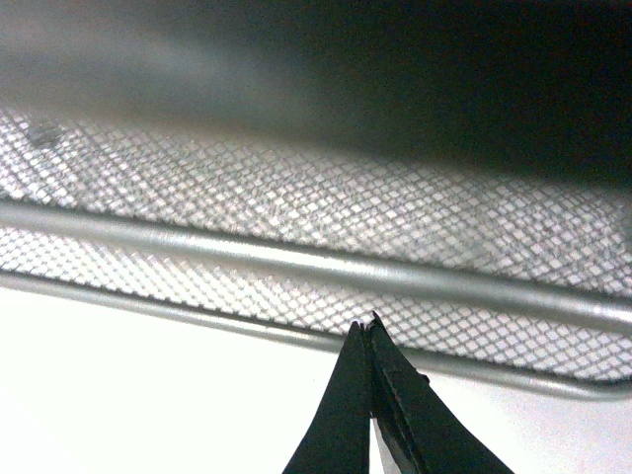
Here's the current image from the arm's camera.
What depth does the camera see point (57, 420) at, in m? 0.17
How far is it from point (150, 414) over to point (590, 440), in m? 0.17
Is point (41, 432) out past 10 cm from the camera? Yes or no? yes
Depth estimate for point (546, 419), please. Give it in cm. 14
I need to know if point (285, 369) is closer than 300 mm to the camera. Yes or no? yes
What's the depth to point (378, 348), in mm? 86
